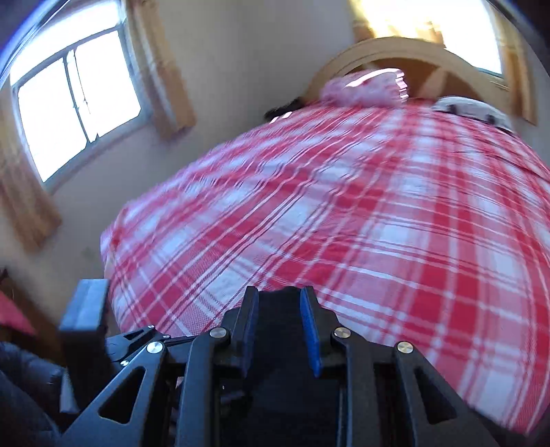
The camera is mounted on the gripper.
extra camera distance point [237, 240] compared to point [450, 306] ... 20 cm
point [165, 211] z-depth ... 50 cm
point [239, 331] to point [237, 240] straight line ... 26 cm
point [257, 117] vs point [239, 331] closest ... point [239, 331]
point [282, 379] range from camera ... 14 cm
real distance point [257, 117] to point [450, 306] ... 222 cm
distance camera to point [256, 217] ... 38 cm
